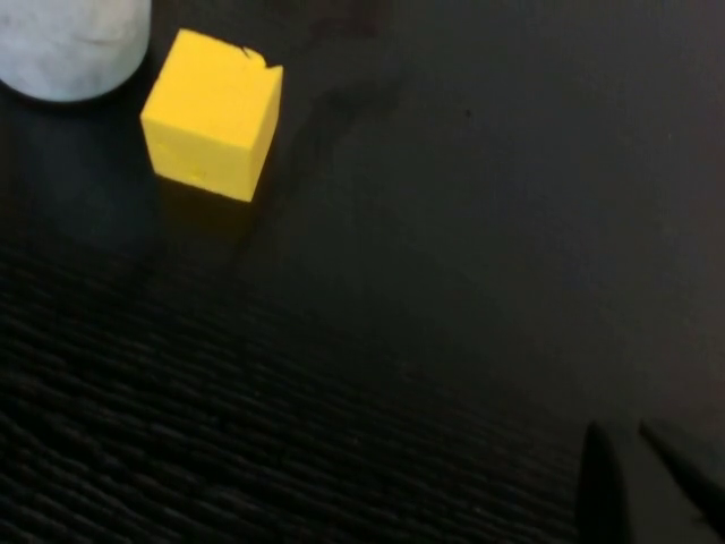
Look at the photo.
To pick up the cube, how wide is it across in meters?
approx. 0.045 m
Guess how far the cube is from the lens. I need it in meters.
approx. 0.221 m
